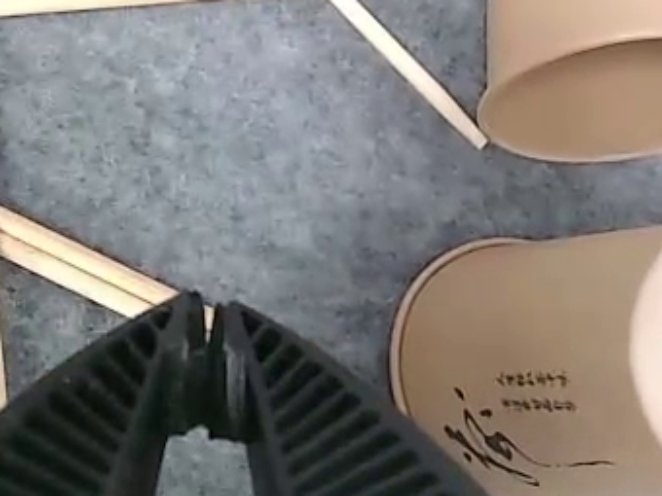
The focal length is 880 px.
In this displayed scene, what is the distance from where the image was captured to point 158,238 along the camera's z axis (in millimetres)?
228

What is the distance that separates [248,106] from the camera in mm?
241

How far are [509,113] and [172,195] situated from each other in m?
0.099

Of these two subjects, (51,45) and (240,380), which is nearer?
(240,380)

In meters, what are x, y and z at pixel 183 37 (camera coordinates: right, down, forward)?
(-0.041, -0.059, 0.240)

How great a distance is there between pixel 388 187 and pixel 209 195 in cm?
5.1

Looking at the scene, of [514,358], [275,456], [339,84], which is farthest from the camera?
[339,84]

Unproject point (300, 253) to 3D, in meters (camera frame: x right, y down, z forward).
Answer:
(-0.008, 0.002, 0.238)

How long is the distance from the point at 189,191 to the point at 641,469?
12.7cm

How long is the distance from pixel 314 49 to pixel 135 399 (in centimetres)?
15.9

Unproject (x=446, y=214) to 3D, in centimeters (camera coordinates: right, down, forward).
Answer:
(3.3, -1.0, 25.2)

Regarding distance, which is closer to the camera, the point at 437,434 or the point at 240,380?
the point at 240,380

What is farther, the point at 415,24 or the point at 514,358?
the point at 415,24

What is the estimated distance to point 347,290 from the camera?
0.786 ft

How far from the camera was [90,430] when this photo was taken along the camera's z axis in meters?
0.102

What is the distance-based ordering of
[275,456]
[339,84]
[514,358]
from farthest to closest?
[339,84]
[514,358]
[275,456]

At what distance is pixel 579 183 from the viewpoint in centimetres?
26.6

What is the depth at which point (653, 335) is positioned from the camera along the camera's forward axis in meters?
0.164

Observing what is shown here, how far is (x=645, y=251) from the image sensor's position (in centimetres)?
17.2

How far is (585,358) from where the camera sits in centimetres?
17.1

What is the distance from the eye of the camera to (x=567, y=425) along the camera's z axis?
17.9cm

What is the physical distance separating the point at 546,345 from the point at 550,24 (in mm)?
80

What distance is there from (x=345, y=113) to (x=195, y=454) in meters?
0.101
